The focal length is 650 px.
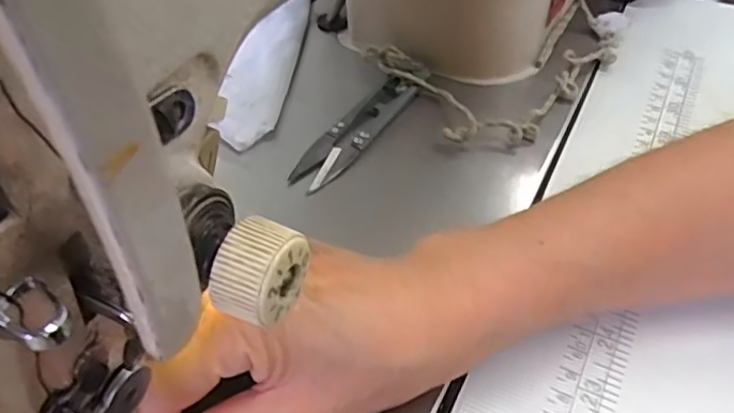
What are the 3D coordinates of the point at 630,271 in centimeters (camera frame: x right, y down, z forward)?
(9.4, 2.3, 23.4)

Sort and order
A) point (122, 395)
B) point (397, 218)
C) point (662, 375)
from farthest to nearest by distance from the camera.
point (397, 218)
point (662, 375)
point (122, 395)

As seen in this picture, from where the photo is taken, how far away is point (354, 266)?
0.22 metres

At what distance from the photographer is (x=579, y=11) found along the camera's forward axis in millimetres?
394

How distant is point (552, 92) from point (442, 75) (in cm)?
6.0

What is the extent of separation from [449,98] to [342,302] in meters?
0.16

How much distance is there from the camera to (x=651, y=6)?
0.41 meters

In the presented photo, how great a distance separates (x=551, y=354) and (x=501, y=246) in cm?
5.2

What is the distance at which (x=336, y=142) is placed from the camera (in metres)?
0.33

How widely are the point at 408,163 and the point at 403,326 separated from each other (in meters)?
0.13

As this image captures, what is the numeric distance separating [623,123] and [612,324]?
0.12m

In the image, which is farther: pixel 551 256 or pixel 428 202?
pixel 428 202

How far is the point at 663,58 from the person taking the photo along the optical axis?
0.37 m

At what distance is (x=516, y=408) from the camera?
0.24 metres

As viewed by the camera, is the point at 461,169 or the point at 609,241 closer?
the point at 609,241

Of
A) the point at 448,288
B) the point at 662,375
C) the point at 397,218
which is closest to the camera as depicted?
the point at 448,288

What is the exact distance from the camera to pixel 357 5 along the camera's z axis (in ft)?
1.19

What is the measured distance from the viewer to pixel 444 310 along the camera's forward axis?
216 mm

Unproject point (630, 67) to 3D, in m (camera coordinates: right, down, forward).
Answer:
(0.147, -0.077, 0.365)

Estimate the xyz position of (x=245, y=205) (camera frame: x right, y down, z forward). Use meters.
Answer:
(-0.058, 0.000, 0.312)

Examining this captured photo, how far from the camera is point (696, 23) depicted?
0.40 metres

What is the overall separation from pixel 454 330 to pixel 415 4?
0.640 ft
